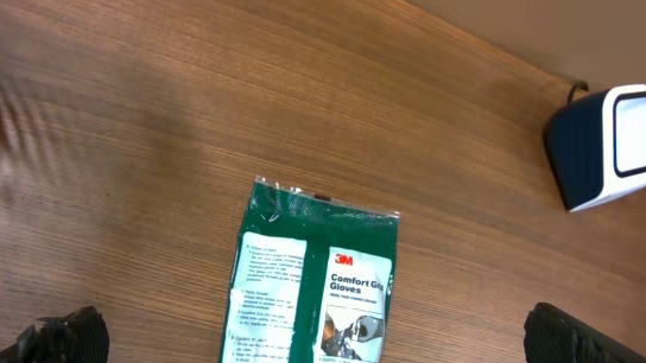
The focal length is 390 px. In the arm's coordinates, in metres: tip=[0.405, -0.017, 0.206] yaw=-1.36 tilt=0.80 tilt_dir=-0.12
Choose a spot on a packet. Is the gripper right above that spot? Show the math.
Packet: pixel (315, 256)
Going straight down, the gripper lands at: (231, 312)
Gap right in the picture ≈ 0.064 m
Gap up in the picture ≈ 0.044 m
Picture right, in the arm's axes = (cos(yaw), sin(yaw)) = (cos(-1.36), sin(-1.36)) = (0.209, -0.978)
Picture up, in the arm's axes = (-sin(yaw), cos(yaw)) = (0.978, 0.209)
Move = gap right * picture right + gap up * picture up = 0.064 * (0.209, -0.978) + 0.044 * (0.978, 0.209) = (0.056, -0.053) m
Goal = tip + move = (0.405, -0.017) + (0.056, -0.053) = (0.461, -0.070) m
Distance to move = sqrt(0.056^2 + (-0.053)^2) = 0.077 m
Lined up (within 0.02 m)? 0.077 >= 0.02, so no
